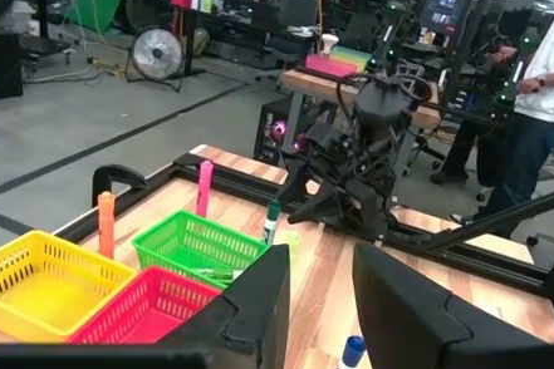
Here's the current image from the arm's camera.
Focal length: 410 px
To line up with the blue-capped marker at (351,354), the gripper must shift right.
From the viewpoint of this photo, the blue-capped marker at (351,354) is 35.0cm away.
